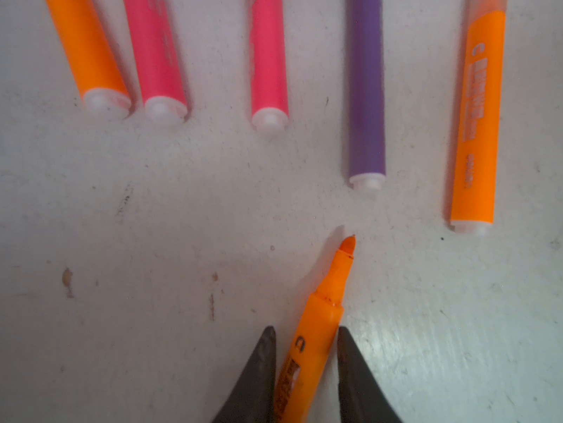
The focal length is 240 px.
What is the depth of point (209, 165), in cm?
10.2
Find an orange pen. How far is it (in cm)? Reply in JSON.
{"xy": [480, 99], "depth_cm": 10.6}
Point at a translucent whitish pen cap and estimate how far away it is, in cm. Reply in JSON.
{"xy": [107, 103], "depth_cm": 9.1}
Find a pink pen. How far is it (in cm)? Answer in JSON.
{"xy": [166, 109], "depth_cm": 9.3}
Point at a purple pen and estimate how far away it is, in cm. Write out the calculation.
Position in the image: (365, 71)
Edge pixels: (349, 95), (383, 94)
Size in pixels = √((383 − 349)² + (95 − 94)²) = 34 px
Real size ≈ 1.5 cm
Distance = focal length × real size ÷ size in pixels = 240 × 1.5 ÷ 34 = 10.6 cm
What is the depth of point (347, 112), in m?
0.111
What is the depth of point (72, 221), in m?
0.094
